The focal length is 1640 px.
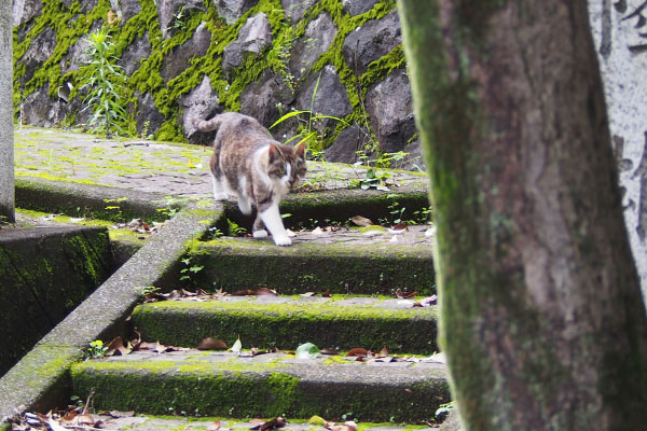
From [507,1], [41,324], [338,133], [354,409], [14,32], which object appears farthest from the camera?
[14,32]

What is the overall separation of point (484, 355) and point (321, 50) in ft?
40.4

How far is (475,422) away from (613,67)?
7.75 ft

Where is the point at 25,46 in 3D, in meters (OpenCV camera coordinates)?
(-3.84, -2.17, 21.08)

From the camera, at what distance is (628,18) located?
5.03 meters

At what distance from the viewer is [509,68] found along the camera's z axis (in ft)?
8.99

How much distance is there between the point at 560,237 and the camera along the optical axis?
2775mm

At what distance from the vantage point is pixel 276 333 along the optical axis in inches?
316

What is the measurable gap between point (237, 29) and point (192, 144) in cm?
134

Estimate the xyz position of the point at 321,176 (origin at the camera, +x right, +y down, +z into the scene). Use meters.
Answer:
(-0.01, -0.30, 12.34)

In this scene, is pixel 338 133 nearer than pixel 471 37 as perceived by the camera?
No

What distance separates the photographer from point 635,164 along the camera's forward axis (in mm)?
5184

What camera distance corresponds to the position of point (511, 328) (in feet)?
9.27

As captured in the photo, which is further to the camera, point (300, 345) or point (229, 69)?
point (229, 69)

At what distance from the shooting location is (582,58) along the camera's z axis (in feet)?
9.28

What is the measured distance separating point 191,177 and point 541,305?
10.6 m

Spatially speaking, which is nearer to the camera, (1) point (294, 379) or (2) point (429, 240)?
(1) point (294, 379)

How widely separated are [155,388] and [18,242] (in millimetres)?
1603

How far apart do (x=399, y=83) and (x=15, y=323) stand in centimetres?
627

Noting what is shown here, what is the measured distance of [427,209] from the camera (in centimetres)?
1096

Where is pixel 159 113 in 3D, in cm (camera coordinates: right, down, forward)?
(-177, -110, 1761)

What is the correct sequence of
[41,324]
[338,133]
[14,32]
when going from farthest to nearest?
[14,32] > [338,133] > [41,324]

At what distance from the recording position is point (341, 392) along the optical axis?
6.79 m
